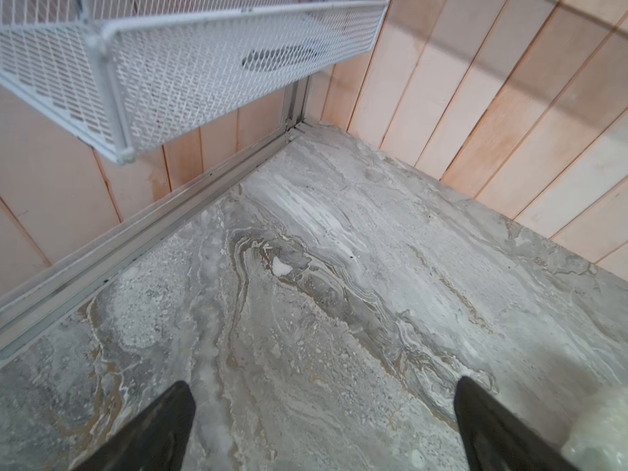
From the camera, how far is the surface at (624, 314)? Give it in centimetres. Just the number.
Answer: 32.6
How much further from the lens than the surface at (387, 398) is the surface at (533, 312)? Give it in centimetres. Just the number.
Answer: 8.8
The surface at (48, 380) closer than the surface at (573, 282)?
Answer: Yes.
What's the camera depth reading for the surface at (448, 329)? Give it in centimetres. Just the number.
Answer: 25.4
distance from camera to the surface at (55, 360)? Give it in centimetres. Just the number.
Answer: 17.6
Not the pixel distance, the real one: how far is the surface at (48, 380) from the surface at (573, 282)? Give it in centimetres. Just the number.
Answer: 54.6
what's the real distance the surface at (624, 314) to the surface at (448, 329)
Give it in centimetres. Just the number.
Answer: 28.3
